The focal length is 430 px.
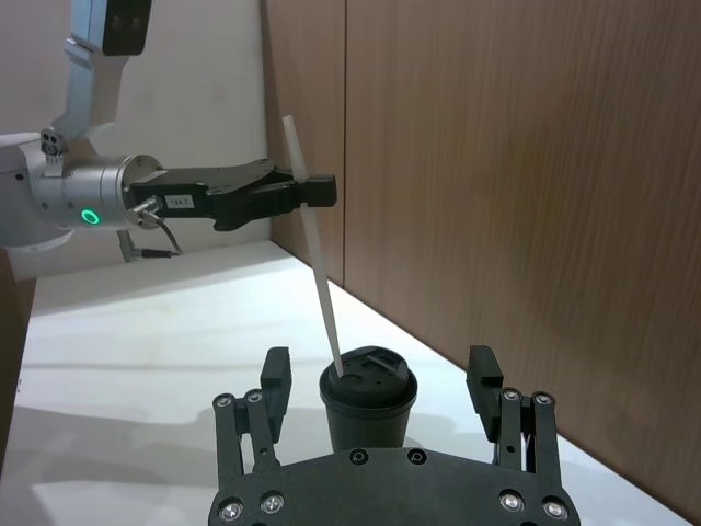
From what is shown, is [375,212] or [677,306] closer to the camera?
[677,306]

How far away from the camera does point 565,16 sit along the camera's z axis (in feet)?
1.235

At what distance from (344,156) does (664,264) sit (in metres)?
0.503

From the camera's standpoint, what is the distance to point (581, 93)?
37.8 cm

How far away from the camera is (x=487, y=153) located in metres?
0.479

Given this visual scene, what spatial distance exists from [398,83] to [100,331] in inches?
23.03

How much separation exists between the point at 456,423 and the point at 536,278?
0.181 metres

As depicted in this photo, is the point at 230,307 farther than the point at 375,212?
Yes

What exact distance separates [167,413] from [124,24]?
15.91 inches

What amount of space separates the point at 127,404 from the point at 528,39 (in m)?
0.592

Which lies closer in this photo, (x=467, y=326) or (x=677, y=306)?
(x=677, y=306)

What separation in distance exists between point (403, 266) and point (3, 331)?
0.851 m

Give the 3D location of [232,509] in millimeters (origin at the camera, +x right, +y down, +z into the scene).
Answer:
(-31, 64, 110)

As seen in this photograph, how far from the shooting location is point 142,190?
11.76 inches

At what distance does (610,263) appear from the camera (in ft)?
1.264

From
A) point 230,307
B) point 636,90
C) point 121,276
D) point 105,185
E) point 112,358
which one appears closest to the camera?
point 105,185

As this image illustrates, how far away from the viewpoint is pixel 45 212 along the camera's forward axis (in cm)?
32.2

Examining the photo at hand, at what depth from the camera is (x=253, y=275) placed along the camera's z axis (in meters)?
0.876

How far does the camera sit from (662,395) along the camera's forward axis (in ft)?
1.211

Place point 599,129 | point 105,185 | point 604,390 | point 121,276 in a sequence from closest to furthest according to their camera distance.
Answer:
point 105,185
point 599,129
point 604,390
point 121,276

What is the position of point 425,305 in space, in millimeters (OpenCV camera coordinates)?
(105, 60, 625)

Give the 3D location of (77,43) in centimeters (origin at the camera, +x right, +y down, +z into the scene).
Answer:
(-17.2, -13.7, 26.6)

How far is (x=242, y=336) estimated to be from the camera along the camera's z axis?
2.143ft
